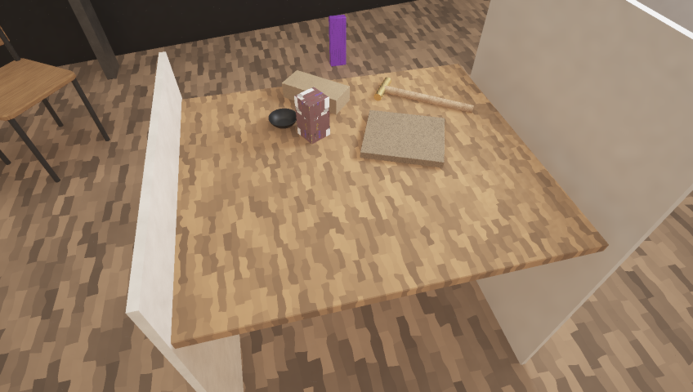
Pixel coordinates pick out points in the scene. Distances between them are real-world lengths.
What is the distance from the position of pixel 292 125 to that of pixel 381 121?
0.274 meters

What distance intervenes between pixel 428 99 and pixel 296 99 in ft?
1.497

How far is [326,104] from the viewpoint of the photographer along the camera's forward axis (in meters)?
1.129

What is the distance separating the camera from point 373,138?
117.3 centimetres

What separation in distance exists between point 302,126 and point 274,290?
0.512 metres

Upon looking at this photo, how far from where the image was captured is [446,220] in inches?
39.25

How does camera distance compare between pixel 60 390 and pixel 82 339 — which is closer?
pixel 60 390

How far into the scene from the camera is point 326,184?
1.078 meters

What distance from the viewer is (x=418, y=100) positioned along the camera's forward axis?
1.326m

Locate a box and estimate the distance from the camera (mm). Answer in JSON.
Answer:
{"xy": [404, 139], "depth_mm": 1172}

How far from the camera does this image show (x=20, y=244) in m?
1.951

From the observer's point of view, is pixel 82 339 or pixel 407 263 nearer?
pixel 407 263

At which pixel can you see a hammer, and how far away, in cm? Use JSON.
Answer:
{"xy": [419, 97], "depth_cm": 131.9}

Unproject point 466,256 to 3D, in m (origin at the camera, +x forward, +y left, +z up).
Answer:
(0.926, -0.278, -0.141)

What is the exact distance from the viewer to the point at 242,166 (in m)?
1.122

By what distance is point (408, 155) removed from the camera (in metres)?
1.125

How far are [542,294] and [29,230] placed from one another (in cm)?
235.9

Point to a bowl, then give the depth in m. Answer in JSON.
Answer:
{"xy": [283, 118], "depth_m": 1.263}

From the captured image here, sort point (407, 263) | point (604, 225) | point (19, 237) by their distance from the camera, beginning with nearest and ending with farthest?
point (407, 263), point (604, 225), point (19, 237)

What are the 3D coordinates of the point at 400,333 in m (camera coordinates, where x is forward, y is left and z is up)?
(1.668, -0.224, -0.576)
